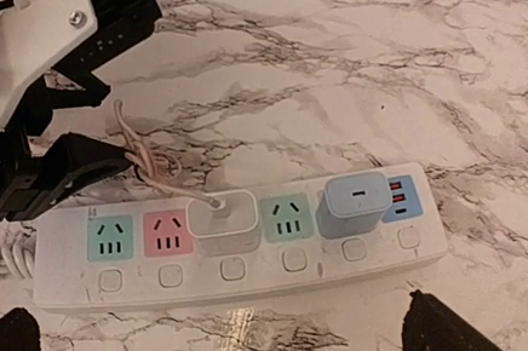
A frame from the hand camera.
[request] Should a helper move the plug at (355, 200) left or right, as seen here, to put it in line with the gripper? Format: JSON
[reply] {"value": "left"}
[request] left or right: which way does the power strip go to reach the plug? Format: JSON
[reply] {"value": "right"}
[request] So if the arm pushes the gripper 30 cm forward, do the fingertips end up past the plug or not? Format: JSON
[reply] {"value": true}
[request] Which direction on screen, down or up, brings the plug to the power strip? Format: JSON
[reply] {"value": "down"}
